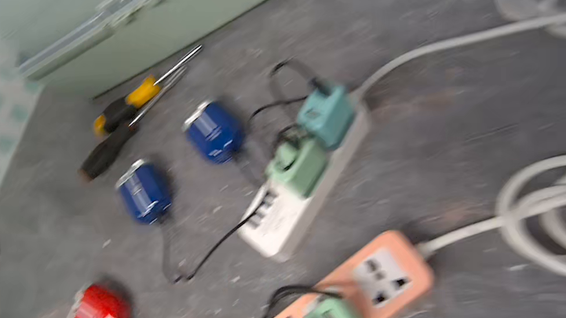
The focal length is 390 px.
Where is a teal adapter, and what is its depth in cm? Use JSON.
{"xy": [324, 117], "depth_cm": 32.2}
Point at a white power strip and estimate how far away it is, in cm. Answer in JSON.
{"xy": [274, 233], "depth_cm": 36.1}
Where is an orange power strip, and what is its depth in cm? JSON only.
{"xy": [386, 276], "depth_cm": 30.4}
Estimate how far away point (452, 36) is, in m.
0.371
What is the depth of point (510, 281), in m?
0.290
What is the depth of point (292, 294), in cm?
36.5
